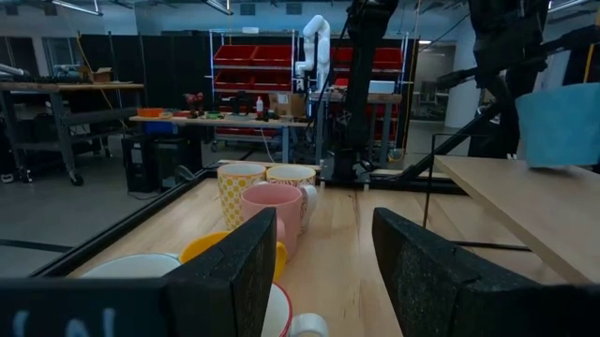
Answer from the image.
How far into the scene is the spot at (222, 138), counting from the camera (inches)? I'd estimate 198.6in.
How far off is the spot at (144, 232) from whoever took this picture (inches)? The camera is 20.8in from the spot at (144, 232).
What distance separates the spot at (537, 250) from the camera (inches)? Estimated at 9.0in.
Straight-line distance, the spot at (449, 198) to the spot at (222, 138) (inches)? I'd say 184.0in.
